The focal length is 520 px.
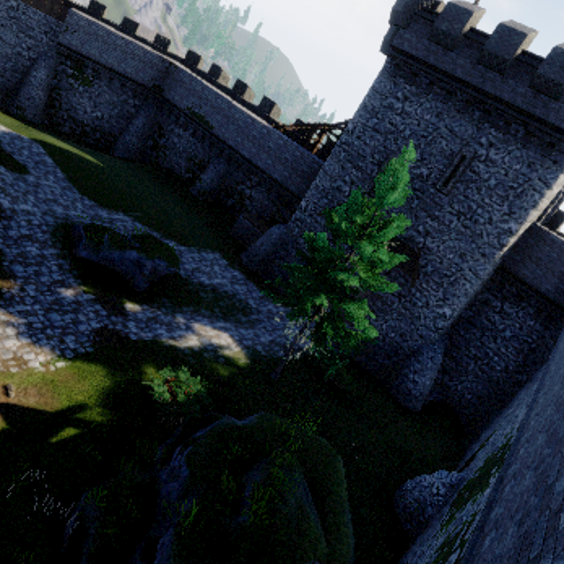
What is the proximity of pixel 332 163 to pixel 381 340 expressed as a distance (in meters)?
9.66

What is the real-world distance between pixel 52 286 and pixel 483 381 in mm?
21538

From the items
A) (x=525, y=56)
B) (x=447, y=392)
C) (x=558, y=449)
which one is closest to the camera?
(x=558, y=449)

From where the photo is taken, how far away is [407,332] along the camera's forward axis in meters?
27.1

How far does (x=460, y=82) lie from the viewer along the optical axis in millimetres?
24032

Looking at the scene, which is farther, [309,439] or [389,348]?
[389,348]

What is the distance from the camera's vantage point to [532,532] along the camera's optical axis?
17.8 feet

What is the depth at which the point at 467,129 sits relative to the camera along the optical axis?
24563 millimetres

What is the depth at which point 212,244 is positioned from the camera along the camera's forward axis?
1186 inches

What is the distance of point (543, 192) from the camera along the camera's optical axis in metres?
23.5

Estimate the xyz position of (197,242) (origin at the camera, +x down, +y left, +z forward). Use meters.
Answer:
(-2.35, 4.87, 29.07)

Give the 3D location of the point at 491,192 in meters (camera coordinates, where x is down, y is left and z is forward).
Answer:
(-4.25, -9.45, 24.39)

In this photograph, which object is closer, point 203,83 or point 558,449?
point 558,449

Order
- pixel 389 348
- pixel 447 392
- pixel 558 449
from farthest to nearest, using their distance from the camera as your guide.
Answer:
pixel 447 392, pixel 389 348, pixel 558 449

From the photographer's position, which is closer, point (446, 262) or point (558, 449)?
point (558, 449)

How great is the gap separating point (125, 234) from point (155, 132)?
16843 millimetres

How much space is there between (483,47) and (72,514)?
23429 millimetres

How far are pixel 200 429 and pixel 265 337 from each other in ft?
32.9

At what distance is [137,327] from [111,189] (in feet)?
40.3

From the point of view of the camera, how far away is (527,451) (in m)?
8.86

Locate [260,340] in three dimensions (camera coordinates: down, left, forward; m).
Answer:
(2.51, 1.07, 24.23)

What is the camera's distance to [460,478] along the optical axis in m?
19.6

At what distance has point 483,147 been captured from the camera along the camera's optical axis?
24.3 meters
